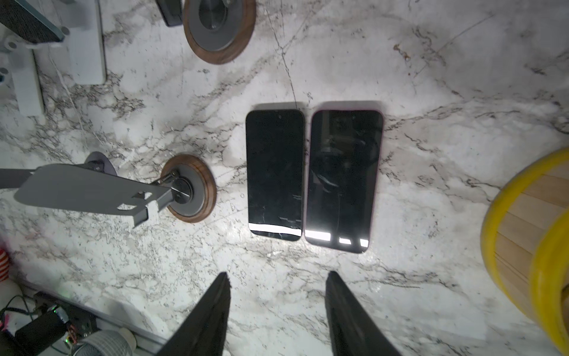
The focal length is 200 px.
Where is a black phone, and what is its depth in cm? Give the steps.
Position in the image: (273, 128)
Edges: (275, 110), (275, 237)
Span in pixels = 237 - 110 = 127 px
Actual span ≈ 14.6 cm
Depth = focal length * actual span / span in pixels = 200 * 14.6 / 127 = 23.0 cm
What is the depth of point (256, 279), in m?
0.28
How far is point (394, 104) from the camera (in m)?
0.20
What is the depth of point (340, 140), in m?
0.21
